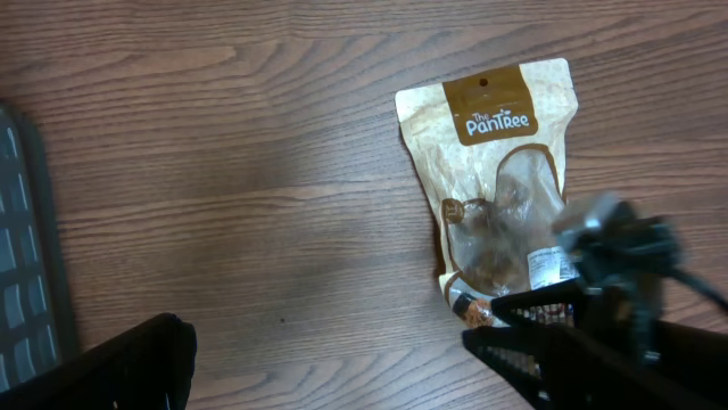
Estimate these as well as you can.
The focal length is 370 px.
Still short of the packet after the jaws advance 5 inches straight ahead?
Yes
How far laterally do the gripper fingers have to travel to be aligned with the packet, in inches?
Right: 4.1 inches
